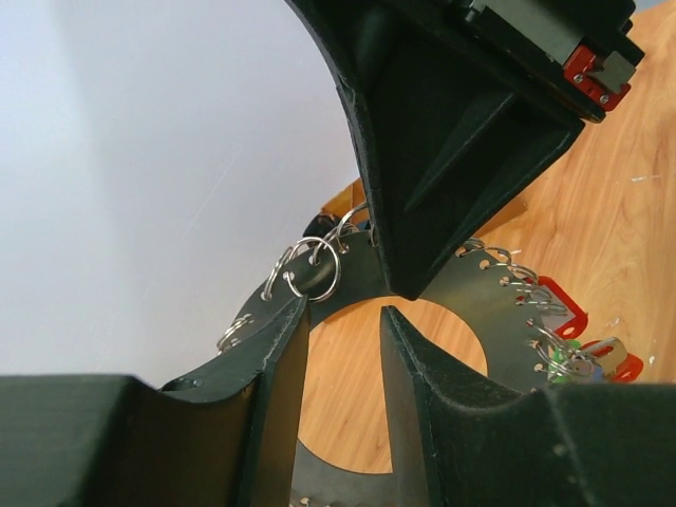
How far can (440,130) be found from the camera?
4.80 inches

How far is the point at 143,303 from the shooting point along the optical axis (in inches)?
25.65

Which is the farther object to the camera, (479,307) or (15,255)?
(15,255)

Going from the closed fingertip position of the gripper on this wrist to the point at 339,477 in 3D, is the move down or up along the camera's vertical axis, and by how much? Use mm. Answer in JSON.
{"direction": "down", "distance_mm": 76}

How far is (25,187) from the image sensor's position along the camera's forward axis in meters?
0.568

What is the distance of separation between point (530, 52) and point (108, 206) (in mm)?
667

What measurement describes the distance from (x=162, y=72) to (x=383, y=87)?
0.689 metres

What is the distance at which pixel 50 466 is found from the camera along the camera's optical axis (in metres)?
0.030

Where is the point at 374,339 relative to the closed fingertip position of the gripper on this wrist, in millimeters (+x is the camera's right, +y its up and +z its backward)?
(42, -94, -418)

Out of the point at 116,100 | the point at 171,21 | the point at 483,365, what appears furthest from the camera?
the point at 171,21

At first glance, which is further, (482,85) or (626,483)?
(482,85)

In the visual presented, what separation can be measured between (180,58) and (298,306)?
70.7 cm

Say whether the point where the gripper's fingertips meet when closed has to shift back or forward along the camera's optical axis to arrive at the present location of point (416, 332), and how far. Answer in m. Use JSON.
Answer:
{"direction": "back", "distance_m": 0.040}

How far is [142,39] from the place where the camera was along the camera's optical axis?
2.149 feet

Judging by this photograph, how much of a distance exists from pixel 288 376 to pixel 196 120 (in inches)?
27.54

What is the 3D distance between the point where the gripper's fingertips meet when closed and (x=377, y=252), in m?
0.024

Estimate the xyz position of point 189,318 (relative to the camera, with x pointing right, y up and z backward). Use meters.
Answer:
(-0.261, -0.103, -0.692)

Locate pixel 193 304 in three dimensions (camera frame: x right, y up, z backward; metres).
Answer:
(-0.255, -0.080, -0.696)

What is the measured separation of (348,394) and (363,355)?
56 mm

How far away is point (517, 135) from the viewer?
124 millimetres

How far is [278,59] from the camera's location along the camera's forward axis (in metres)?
0.793

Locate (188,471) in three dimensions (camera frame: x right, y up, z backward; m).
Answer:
(-0.018, -0.025, -0.047)

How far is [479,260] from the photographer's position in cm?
15.9

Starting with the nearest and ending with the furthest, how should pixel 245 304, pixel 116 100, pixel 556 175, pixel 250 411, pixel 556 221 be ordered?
pixel 250 411, pixel 245 304, pixel 556 221, pixel 556 175, pixel 116 100

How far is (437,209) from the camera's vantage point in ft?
0.445

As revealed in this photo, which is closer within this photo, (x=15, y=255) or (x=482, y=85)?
(x=482, y=85)

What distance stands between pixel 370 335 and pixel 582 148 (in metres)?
0.354
